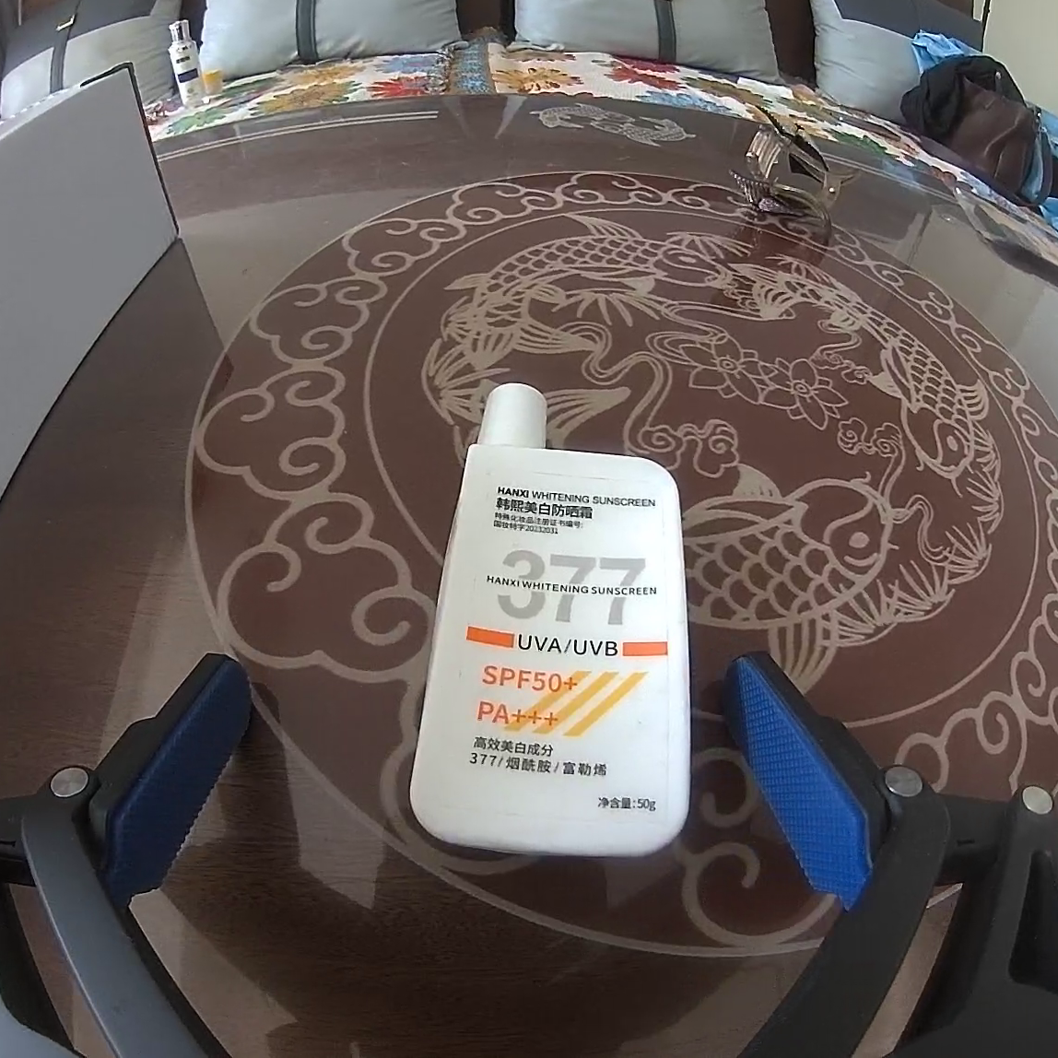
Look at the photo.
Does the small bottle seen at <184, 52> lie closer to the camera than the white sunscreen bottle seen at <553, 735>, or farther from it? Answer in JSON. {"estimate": "farther"}
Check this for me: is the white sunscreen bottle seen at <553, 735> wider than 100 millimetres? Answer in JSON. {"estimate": false}
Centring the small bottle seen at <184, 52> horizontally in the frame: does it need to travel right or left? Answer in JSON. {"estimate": "right"}
